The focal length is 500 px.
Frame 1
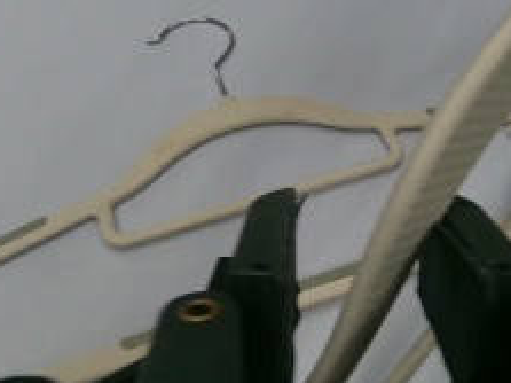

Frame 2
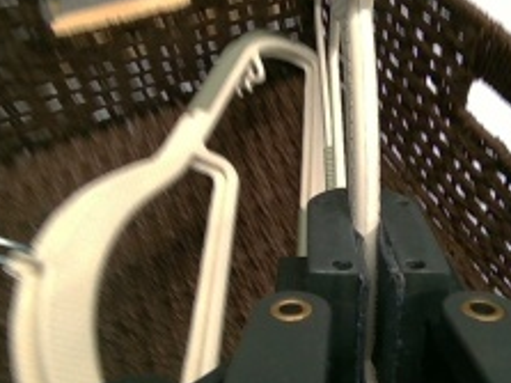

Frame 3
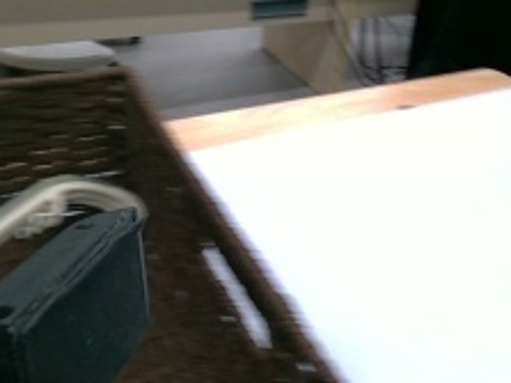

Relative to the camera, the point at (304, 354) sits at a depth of 170 millimetres.
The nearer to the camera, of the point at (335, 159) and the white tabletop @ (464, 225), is the white tabletop @ (464, 225).
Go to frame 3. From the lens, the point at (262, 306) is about 196 millimetres away.
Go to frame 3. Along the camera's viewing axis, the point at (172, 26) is 1505 millimetres out.
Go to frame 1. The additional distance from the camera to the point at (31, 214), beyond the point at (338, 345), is 164 millimetres.
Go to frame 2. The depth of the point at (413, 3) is 242 millimetres.
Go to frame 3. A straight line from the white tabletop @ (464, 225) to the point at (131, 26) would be 1267 millimetres long.
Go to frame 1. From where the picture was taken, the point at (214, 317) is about 72 millimetres away.
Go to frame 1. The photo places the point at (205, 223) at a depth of 239 millimetres.
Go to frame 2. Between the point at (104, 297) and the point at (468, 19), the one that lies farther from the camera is the point at (104, 297).
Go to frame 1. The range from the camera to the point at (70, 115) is 285 millimetres.
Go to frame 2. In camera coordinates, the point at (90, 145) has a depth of 317 millimetres.
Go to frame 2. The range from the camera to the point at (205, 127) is 247 millimetres.
